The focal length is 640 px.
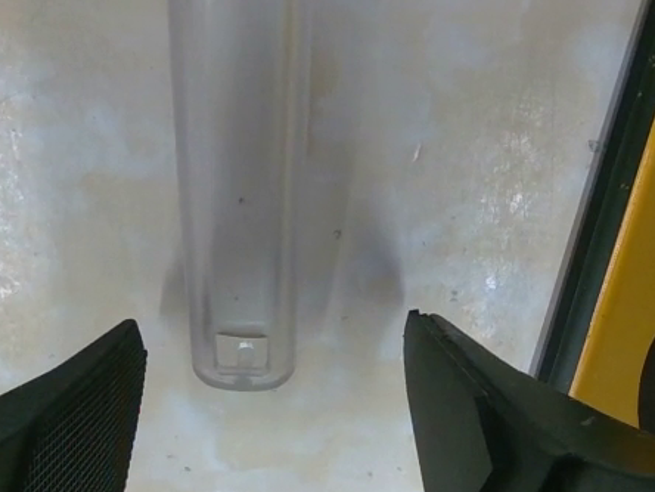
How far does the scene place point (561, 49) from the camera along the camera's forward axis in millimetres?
145

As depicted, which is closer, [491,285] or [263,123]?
[263,123]

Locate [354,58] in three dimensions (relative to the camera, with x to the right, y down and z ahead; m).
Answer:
(0.006, -0.042, 0.143)

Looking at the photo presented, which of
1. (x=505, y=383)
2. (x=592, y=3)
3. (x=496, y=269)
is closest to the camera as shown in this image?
(x=505, y=383)

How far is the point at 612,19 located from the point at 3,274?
15.4 centimetres

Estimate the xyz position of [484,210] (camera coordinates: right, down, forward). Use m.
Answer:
(0.038, -0.009, 0.157)

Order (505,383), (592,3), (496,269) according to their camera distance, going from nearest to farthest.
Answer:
(505,383) → (592,3) → (496,269)

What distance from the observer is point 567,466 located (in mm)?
72

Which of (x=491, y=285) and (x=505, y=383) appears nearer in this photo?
(x=505, y=383)

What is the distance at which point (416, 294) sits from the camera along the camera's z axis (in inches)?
6.44

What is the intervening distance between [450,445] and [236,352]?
64 millimetres

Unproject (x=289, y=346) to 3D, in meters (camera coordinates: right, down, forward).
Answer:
(-0.010, 0.026, 0.164)

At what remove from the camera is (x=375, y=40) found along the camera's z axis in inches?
5.58

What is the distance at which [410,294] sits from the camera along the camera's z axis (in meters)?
0.16

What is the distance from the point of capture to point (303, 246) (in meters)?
0.16

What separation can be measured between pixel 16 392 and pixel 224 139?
0.234 ft

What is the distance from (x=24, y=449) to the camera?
0.247ft

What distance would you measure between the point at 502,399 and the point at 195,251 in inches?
3.32

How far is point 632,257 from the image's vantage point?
0.508ft

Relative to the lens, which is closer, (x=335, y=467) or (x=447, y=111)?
(x=447, y=111)

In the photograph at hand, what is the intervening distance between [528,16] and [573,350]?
0.271 ft

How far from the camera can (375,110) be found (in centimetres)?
14.7

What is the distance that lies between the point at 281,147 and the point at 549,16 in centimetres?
6.5
